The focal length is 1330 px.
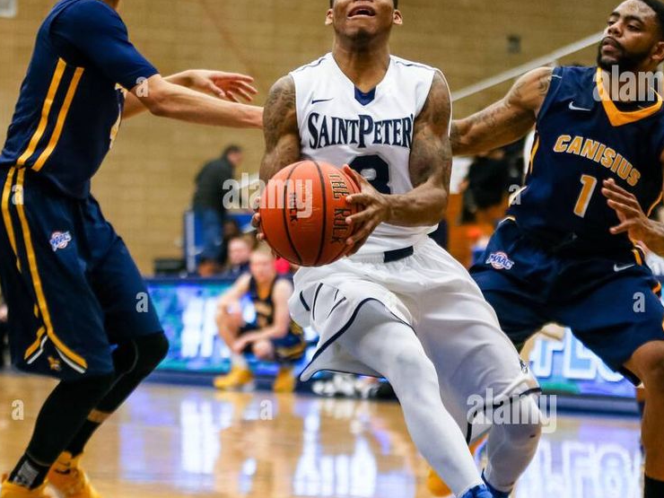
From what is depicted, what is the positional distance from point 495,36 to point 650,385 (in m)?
15.8

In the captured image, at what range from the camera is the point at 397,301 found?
458cm

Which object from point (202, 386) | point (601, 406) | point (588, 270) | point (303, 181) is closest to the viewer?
point (303, 181)

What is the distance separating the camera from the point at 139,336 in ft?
16.3

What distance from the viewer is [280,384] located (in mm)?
13170

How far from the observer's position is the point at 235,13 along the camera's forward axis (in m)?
18.8

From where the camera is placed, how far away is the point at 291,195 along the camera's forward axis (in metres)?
4.31

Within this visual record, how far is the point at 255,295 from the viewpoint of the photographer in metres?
13.1

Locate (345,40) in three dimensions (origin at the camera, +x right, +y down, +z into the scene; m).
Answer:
(0.05, -0.75, 4.83)

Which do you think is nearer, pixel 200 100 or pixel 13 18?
pixel 200 100

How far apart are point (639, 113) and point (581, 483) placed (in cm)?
238

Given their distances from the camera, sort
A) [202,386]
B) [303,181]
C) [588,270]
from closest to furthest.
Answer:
[303,181] < [588,270] < [202,386]

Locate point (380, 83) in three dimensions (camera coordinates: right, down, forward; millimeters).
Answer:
(173, -600, 4828)

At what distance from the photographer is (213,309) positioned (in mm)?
14073

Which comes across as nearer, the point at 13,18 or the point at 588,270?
the point at 588,270

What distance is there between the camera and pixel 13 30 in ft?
59.1

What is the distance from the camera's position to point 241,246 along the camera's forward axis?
1354cm

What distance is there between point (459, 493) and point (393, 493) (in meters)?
2.31

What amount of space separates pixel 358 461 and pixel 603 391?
3966 millimetres

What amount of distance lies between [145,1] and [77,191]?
14.0 metres

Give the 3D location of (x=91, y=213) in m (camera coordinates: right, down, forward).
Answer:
(-0.90, -0.13, 4.96)

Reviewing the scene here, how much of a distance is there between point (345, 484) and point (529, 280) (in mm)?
1818

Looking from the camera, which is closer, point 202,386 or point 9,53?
point 202,386
